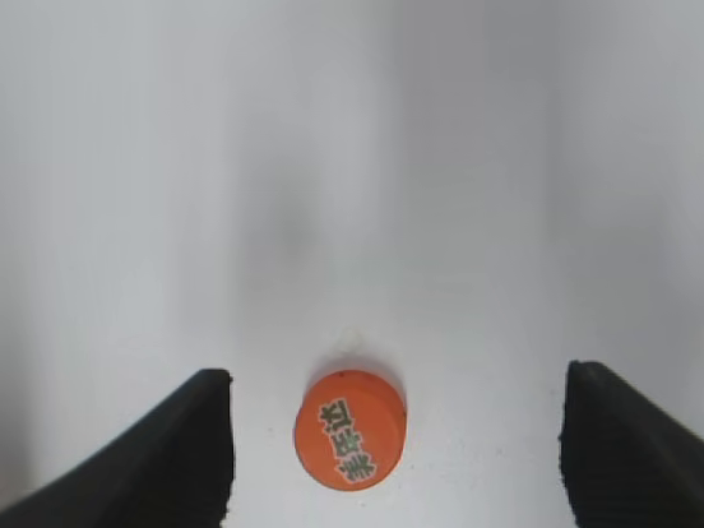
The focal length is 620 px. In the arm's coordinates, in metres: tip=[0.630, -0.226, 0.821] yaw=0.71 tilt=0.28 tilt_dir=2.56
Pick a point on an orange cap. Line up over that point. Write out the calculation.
Orange cap: pixel (350, 424)
Going straight down, the gripper lands at: (409, 351)
Offset right in the image ~ -0.014 m
Offset up in the image ~ -0.013 m
Image right, in the arm's axes = (cos(yaw), sin(yaw)) = (cos(0.71), sin(0.71)) = (0.758, 0.652)
Image up, in the arm's axes = (-sin(yaw), cos(yaw)) = (-0.652, 0.758)
Move = offset right * image right + offset up * image up = -0.014 * (0.758, 0.652) + (-0.013) * (-0.652, 0.758) = (-0.002, -0.019) m
Goal = tip + move = (0.630, -0.226) + (-0.002, -0.019) = (0.628, -0.245) m
Length of the move = sqrt((-0.002)**2 + (-0.019)**2) = 0.019 m
Lined up to begin with (within 0.02 m)? 0.019 < 0.02, so yes
